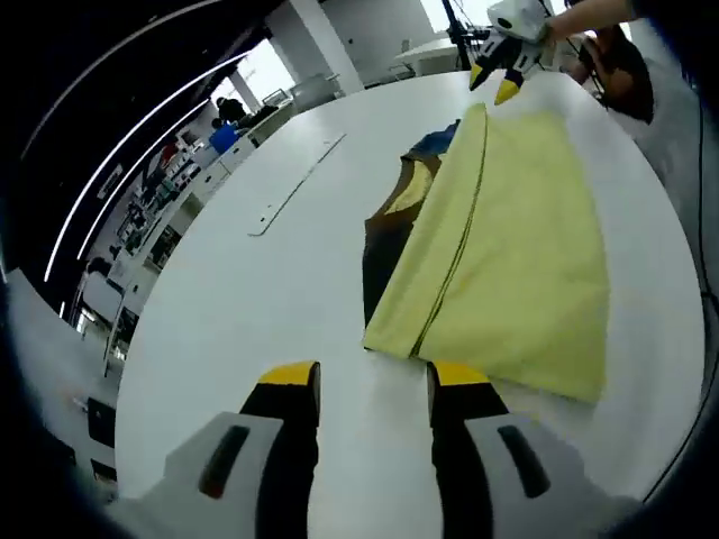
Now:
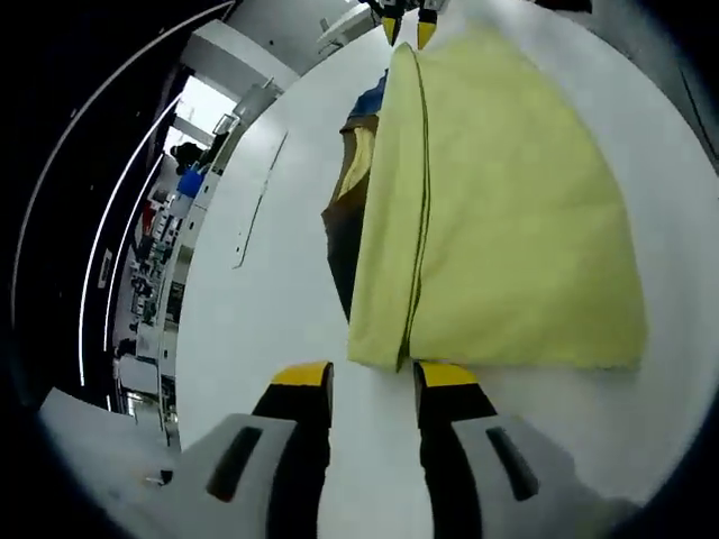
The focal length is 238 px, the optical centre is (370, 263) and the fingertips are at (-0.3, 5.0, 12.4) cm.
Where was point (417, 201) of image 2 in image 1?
[455, 241]
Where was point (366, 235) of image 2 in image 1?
[406, 254]
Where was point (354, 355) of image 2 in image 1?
[371, 344]
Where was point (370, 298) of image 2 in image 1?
[397, 301]
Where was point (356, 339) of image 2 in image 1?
[376, 332]
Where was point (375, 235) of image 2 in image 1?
[414, 256]
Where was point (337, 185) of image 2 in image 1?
[386, 202]
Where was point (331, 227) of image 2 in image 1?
[371, 234]
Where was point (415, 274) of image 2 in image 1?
[440, 293]
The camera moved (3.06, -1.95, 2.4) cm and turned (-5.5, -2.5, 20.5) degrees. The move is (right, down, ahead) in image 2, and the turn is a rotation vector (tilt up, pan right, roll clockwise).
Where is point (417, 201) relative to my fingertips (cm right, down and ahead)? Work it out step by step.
Same point in image 1: (455, 241)
Lens distortion: too large to triangulate
Depth by eye ≈ 14.6 cm
Right of the camera ≈ 3.0 cm
Down from the camera ≈ -3.9 cm
Offset = (right, down, depth) - fingertips = (3.0, -3.9, 14.6) - (-0.3, 5.0, 12.4) = (3.3, -8.9, 2.2) cm
Between the fingers? no
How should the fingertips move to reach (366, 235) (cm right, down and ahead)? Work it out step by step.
Same point in image 1: (406, 254)
Lens distortion: small
Without the rotation = (406, 254) rotated by (5.5, 2.5, -20.5) degrees = (407, 217)
Shift in x = 407 - 366 = 41 px
Pixels from centre = 407 - 370 = 37 px
Depth = (focal length · move right - pixels from centre · move ahead) / shift = (238 · 3.06 - 37 · 2.4) / 41 = (728.28 - 88.8) / 41 = 639.48 / 41 = 15.6 cm
Right of the camera = (x - centre x) · depth / focal length = (366 - 370) · 15.6 / 238 = -0.3 cm
Down from the camera = (y - centre y) · depth / focal length = (235 - 263) · 15.6 / 238 = -1.8 cm
Offset = (right, down, depth) - fingertips = (-0.3, -1.8, 15.6) - (-0.3, 5.0, 12.4) = (0.0, -6.8, 3.2) cm
Between the fingers? no
